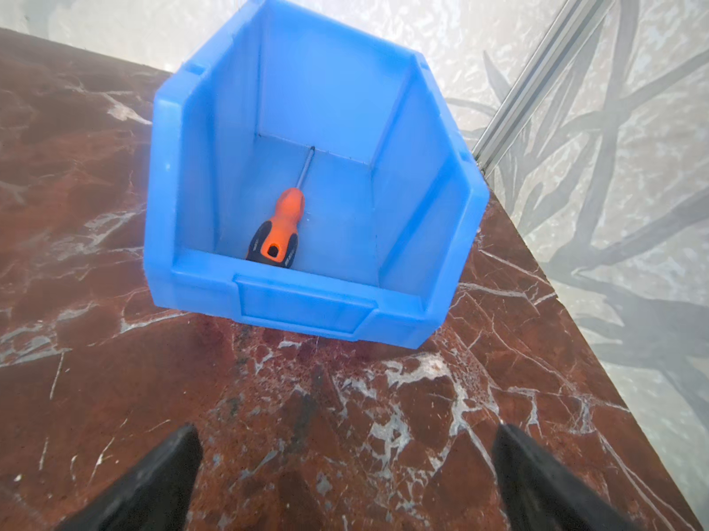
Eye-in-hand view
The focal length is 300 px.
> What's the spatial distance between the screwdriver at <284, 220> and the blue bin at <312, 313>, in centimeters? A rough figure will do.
8 cm
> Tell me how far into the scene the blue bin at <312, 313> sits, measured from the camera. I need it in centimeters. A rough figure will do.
16 cm
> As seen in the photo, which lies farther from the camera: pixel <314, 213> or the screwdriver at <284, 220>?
pixel <314, 213>
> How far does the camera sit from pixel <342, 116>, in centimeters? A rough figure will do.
31 cm
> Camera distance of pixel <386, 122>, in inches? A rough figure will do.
12 in
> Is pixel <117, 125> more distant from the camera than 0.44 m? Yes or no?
no
